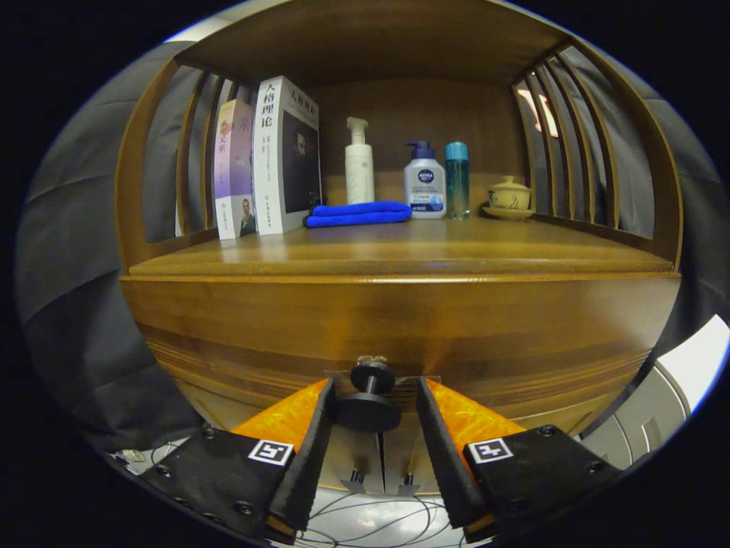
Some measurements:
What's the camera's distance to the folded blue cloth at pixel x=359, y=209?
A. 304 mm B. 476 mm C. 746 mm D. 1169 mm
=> A
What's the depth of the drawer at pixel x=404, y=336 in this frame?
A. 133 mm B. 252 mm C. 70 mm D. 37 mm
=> A
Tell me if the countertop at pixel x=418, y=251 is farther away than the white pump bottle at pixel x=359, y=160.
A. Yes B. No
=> B
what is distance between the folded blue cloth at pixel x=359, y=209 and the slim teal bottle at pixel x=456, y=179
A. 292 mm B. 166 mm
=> B
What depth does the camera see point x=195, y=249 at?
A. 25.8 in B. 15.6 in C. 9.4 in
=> C
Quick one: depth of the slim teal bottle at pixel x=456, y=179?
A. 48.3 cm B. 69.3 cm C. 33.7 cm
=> C
